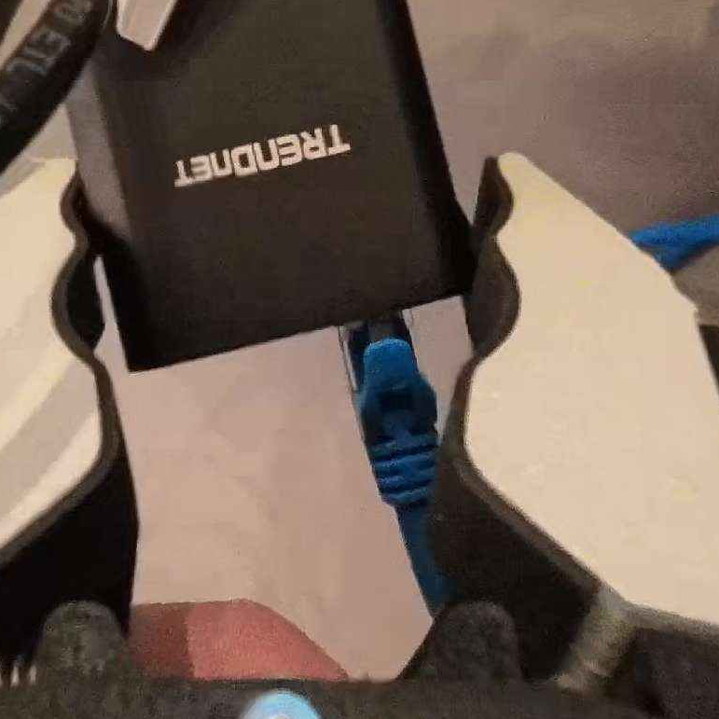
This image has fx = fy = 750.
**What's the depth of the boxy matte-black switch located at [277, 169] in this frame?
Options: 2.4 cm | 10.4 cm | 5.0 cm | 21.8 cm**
10.4 cm

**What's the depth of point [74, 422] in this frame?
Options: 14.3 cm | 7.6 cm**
7.6 cm

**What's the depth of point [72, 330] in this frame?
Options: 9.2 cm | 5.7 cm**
9.2 cm

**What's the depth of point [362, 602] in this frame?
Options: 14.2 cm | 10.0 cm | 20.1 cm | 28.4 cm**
28.4 cm

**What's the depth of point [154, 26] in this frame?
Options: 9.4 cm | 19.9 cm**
9.4 cm

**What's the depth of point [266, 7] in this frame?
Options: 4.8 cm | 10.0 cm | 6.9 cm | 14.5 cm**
10.0 cm

